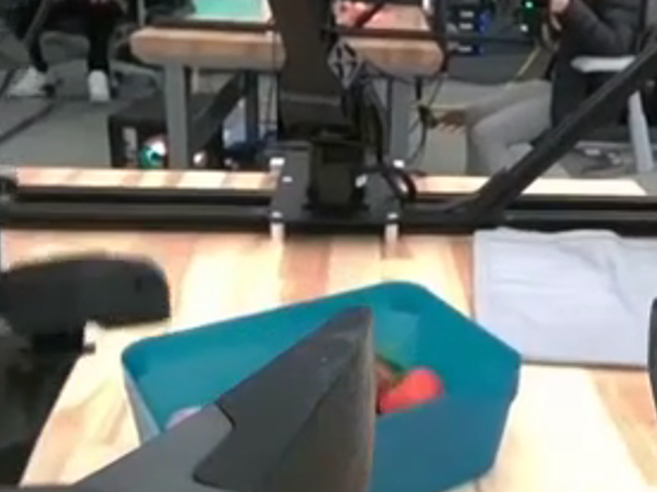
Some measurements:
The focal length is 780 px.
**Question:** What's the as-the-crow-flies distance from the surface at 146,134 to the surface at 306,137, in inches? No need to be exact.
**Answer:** Roughly 76 in

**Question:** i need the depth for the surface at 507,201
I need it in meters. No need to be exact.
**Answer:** Roughly 0.76 m

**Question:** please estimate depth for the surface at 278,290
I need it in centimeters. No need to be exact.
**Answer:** Roughly 64 cm

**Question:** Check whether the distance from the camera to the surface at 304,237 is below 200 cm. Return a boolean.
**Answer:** True

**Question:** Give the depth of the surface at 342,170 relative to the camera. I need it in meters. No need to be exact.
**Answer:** Roughly 0.73 m

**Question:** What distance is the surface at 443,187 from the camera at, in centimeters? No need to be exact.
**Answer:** Roughly 84 cm

